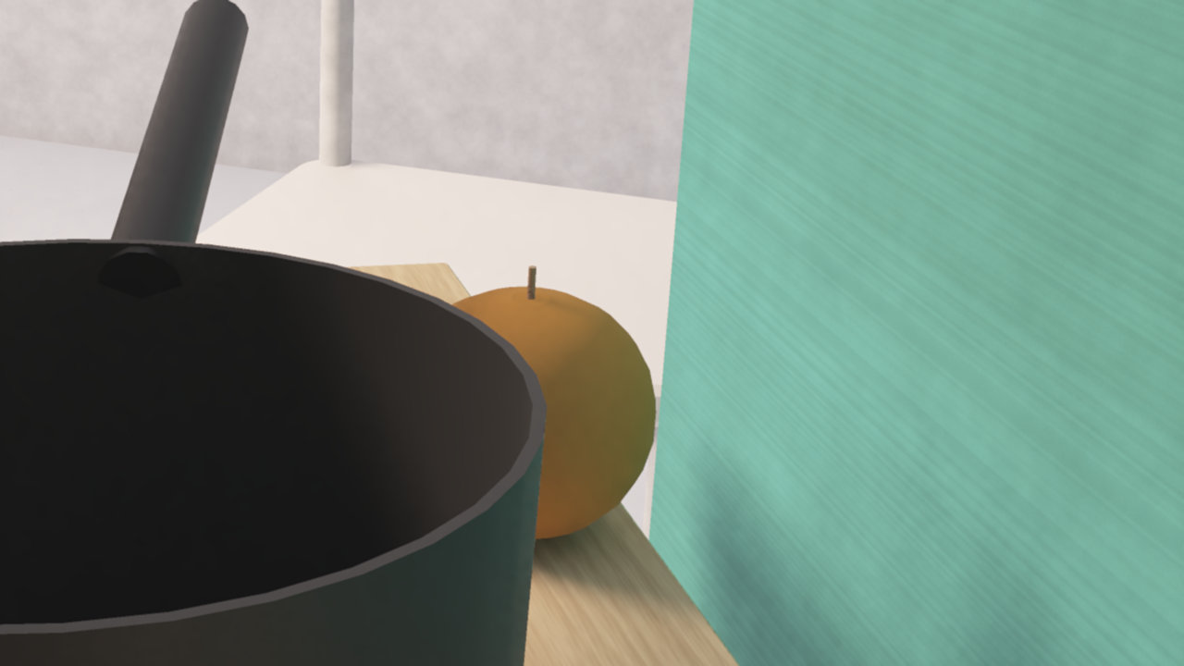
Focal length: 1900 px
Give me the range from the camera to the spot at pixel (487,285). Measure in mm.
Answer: 1397 mm.
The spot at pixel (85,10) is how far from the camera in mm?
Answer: 3205 mm.
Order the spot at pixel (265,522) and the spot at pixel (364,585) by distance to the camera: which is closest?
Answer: The spot at pixel (364,585).
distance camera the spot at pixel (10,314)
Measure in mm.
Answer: 484 mm.
